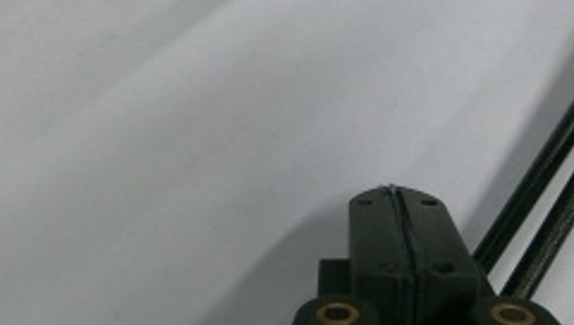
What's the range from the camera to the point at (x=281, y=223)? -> Roughly 0.115 meters.
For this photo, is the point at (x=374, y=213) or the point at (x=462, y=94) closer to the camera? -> The point at (x=374, y=213).
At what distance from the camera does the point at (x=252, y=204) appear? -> Roughly 0.117 meters.
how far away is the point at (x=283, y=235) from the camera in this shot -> Roughly 0.114 meters.
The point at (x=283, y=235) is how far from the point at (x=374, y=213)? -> Roughly 0.031 meters.
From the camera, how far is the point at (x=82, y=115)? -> Roughly 0.129 meters.
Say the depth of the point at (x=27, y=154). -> Roughly 0.127 meters.
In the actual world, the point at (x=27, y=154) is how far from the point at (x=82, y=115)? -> Roughly 0.015 meters.
